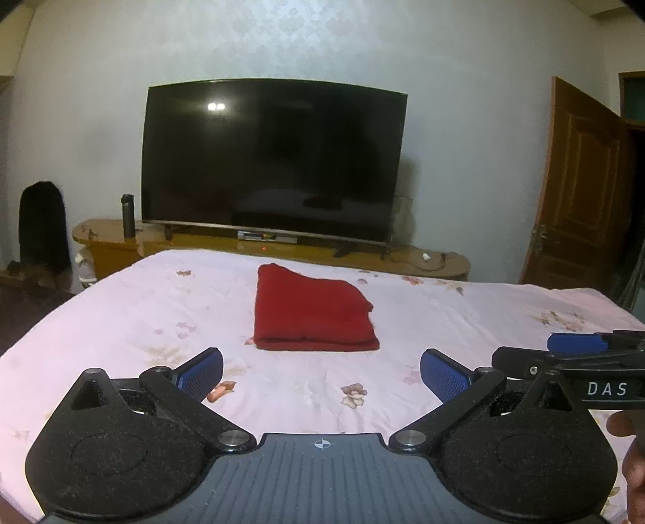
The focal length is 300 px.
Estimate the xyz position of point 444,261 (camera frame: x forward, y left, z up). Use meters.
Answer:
(1.444, -0.616, 0.088)

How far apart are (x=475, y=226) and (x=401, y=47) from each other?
3.627ft

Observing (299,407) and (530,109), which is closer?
(299,407)

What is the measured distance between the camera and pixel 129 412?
0.205 feet

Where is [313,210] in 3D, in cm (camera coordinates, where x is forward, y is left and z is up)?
(129.0, 4.1, 29.7)

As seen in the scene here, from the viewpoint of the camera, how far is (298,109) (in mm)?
1114

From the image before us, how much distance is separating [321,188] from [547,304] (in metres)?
1.014

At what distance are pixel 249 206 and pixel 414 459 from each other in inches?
51.98

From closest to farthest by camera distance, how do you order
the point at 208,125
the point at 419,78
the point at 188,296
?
the point at 188,296
the point at 208,125
the point at 419,78

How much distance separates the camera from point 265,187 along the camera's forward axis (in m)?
1.247

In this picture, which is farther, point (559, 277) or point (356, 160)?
point (559, 277)

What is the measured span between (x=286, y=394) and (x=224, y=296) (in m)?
0.316

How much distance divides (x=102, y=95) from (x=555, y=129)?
2717 mm

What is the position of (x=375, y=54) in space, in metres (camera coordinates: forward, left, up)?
(1.238, -0.277, 1.174)

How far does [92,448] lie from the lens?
0.045 metres

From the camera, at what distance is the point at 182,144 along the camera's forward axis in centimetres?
115.3

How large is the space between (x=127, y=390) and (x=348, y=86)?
1318 millimetres

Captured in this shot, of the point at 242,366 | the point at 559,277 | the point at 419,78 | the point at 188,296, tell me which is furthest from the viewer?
the point at 559,277

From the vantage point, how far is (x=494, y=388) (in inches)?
3.06

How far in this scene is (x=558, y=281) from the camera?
4.970 feet

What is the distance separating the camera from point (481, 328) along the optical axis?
2.182 ft

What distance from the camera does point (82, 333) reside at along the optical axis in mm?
419

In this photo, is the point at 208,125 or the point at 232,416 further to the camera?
the point at 208,125
